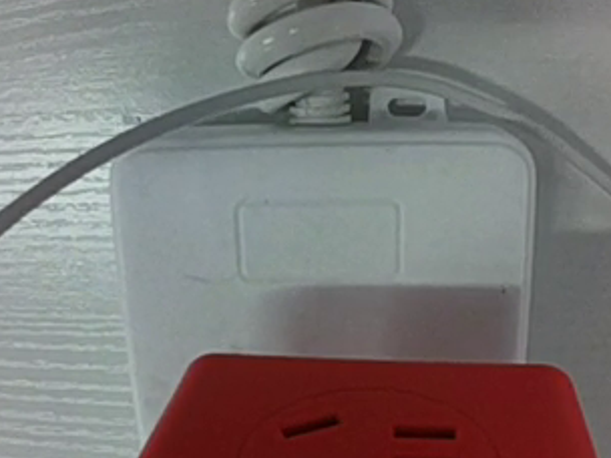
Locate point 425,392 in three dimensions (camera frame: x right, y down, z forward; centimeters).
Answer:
(1.6, 2.2, 8.9)

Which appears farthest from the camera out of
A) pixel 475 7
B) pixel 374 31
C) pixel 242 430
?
pixel 475 7

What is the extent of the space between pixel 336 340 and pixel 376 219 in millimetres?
24

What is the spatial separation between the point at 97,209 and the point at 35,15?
0.158 feet

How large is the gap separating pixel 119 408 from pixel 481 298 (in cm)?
9.6

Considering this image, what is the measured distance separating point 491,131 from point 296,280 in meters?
0.043

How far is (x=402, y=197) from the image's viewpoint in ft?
0.390

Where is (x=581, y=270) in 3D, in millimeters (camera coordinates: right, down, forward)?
(63, 9, 149)

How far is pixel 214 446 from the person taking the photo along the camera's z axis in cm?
8.0

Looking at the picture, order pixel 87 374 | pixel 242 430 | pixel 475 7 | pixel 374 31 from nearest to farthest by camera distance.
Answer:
pixel 242 430 < pixel 374 31 < pixel 475 7 < pixel 87 374

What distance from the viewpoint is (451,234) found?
4.70 inches

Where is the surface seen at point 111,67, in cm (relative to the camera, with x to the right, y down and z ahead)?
(-4.4, -3.6, 14.9)

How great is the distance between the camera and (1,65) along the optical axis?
151 mm

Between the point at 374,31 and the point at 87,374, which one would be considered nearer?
the point at 374,31

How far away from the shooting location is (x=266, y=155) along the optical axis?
119 millimetres

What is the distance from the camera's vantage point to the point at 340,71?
0.400 ft

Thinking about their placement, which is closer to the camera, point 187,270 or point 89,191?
point 187,270

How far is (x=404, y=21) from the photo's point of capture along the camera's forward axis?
0.463 ft

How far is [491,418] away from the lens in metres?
0.082

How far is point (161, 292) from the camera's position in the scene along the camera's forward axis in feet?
0.414

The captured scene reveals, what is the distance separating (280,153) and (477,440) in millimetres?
61

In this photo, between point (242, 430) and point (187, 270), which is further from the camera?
point (187, 270)
